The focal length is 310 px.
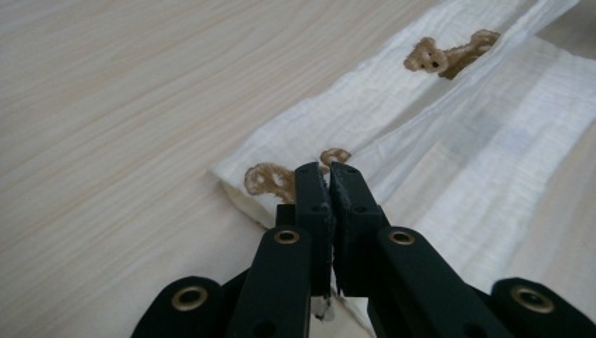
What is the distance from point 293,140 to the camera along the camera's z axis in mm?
204

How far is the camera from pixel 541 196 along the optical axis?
18.8 centimetres

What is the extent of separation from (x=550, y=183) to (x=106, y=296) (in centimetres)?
26.6

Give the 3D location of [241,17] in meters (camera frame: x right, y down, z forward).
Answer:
(-0.052, -0.137, 0.275)

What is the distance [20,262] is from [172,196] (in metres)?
0.081

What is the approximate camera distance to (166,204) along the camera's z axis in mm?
177

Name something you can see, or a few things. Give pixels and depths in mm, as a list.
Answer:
- cloth (451, 141): 208 mm

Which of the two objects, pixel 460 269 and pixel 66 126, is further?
pixel 66 126

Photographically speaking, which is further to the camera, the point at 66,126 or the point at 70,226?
the point at 66,126

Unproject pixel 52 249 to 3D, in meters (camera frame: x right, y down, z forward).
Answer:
(-0.131, 0.043, 0.161)

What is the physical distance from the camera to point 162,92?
8.80 inches

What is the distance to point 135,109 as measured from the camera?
214mm

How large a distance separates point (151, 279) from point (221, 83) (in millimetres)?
143

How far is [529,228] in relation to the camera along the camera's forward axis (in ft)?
0.579

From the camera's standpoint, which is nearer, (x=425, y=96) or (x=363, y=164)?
(x=363, y=164)

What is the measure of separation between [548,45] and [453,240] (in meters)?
0.224

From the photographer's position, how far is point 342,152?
199 mm

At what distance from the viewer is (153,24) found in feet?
0.875
